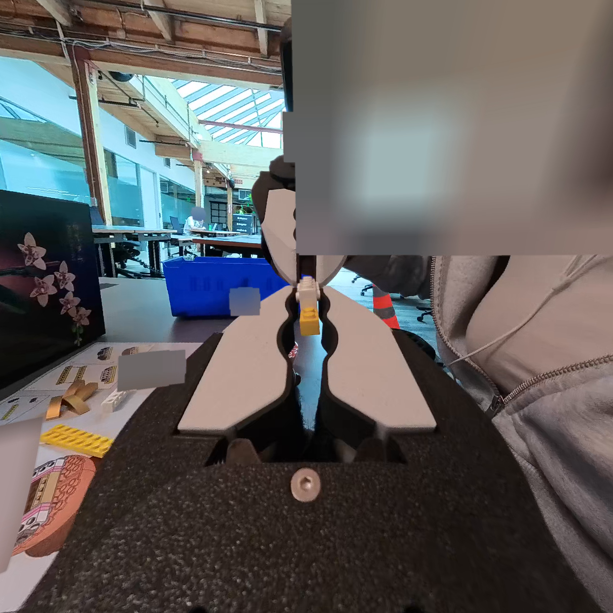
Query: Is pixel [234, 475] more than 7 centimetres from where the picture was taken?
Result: no
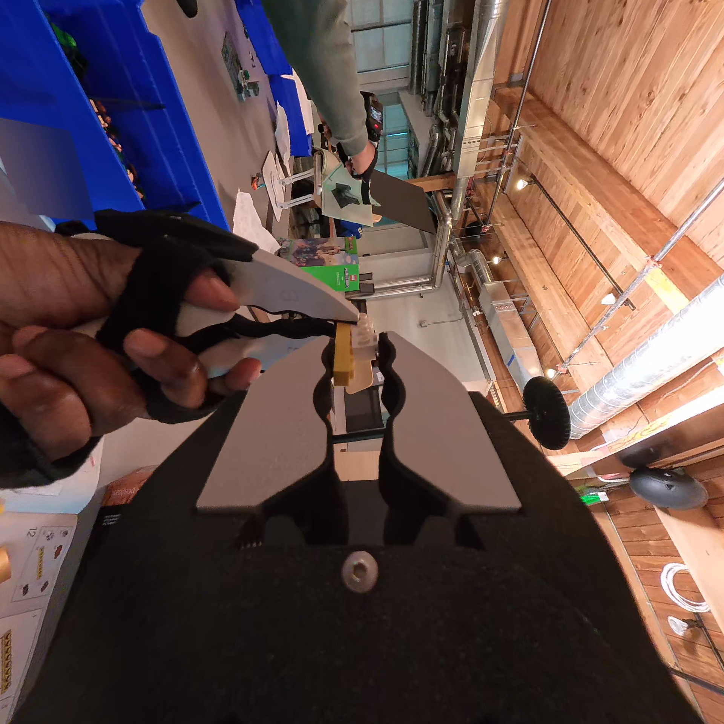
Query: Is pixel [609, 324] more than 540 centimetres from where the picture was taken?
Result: no
